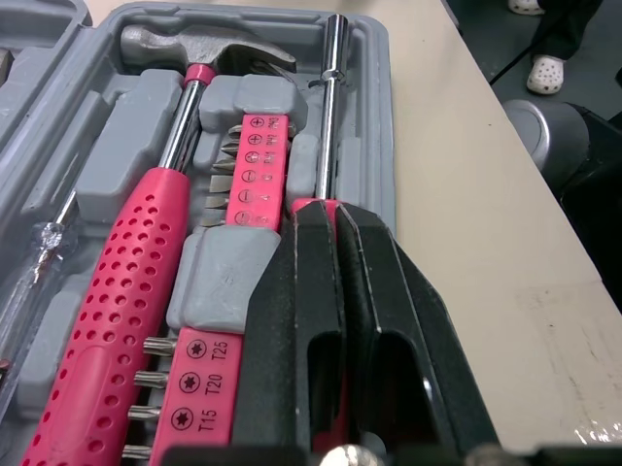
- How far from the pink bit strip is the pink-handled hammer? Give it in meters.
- 0.052 meters
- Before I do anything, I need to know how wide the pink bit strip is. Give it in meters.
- 0.016 meters
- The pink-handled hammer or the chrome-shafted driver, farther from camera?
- the chrome-shafted driver
